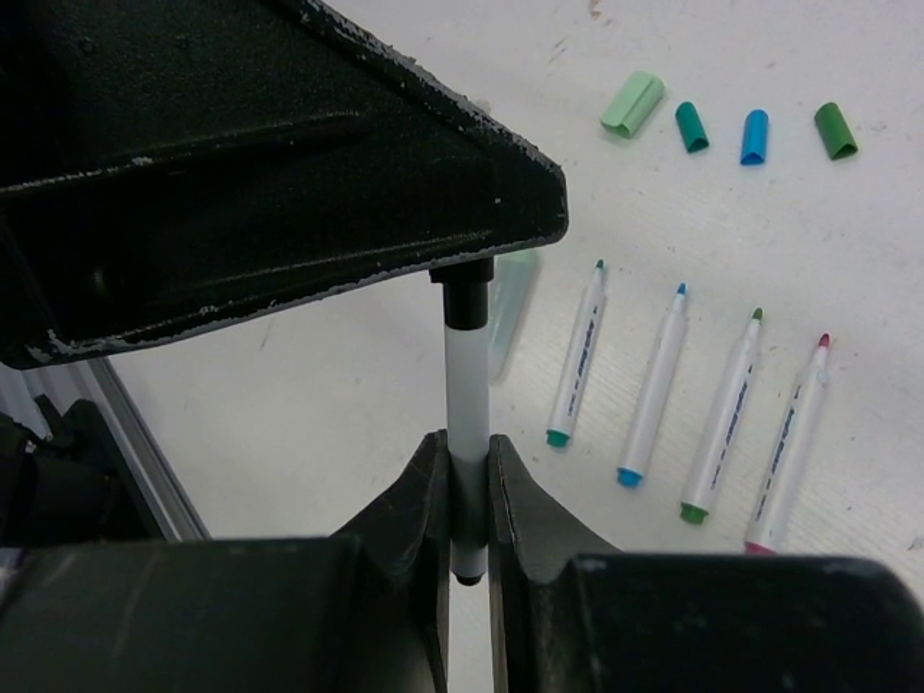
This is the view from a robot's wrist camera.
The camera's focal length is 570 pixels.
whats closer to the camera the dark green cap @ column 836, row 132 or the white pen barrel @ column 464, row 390 It looks like the white pen barrel is nearer.
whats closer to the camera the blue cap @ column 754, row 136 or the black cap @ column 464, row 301 The black cap is nearer.
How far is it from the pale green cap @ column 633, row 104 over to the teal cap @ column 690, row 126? Around 39 mm.
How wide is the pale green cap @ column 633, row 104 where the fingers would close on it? Looks like 24 mm.
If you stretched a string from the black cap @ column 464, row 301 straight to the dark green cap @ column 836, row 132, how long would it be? Somewhere around 293 mm.
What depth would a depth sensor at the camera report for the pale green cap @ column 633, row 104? About 350 mm from the camera.
